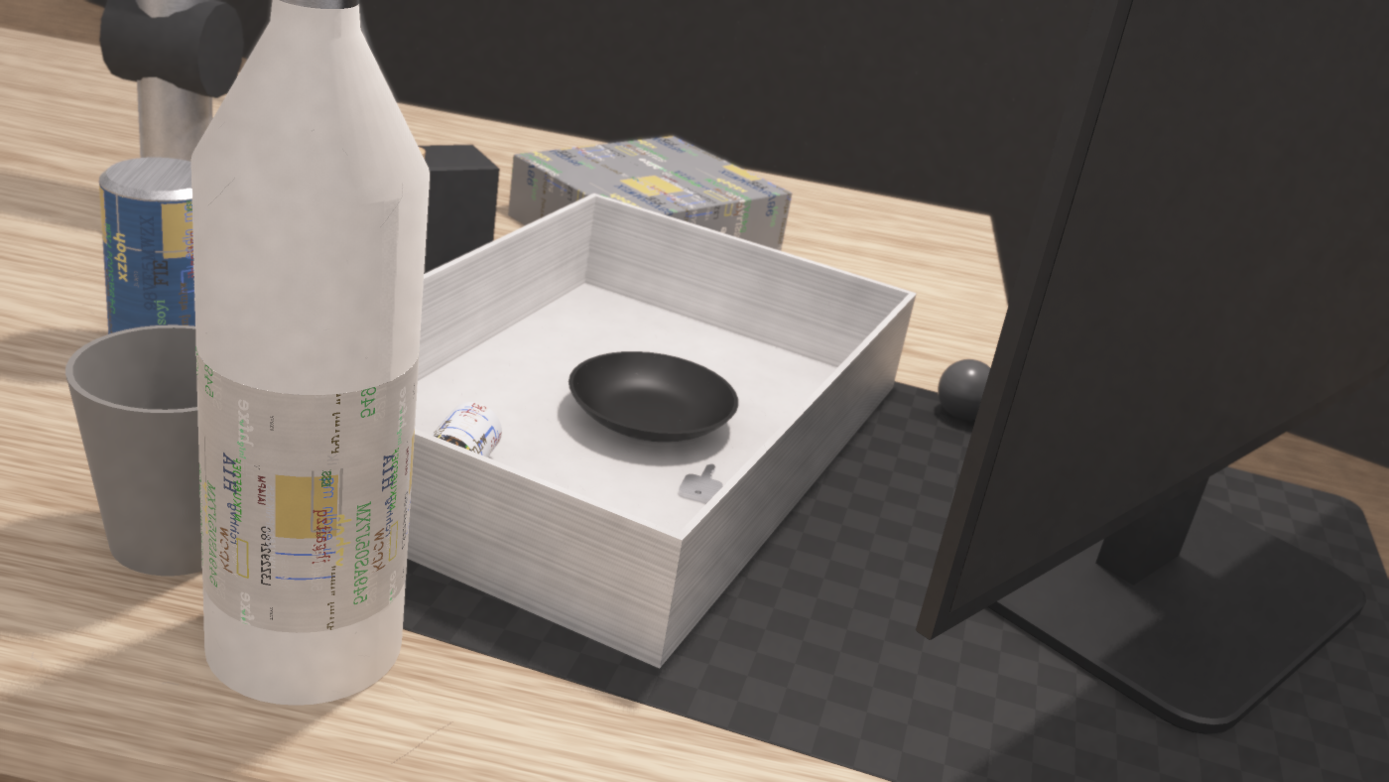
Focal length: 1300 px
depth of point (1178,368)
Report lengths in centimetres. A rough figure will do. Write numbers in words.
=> Sixty-one centimetres
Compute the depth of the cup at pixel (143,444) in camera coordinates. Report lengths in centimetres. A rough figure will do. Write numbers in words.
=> Fifty-nine centimetres
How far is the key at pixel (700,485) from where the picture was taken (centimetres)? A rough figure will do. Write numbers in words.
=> Seventy-seven centimetres
